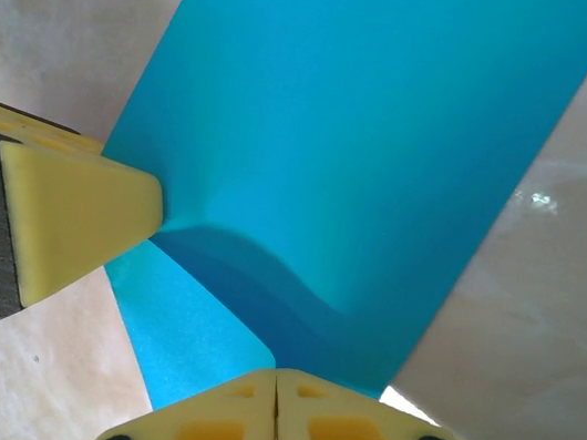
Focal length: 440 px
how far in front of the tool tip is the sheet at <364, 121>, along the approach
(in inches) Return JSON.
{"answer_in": 1.0}
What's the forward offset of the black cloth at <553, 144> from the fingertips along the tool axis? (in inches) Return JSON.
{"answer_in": null}
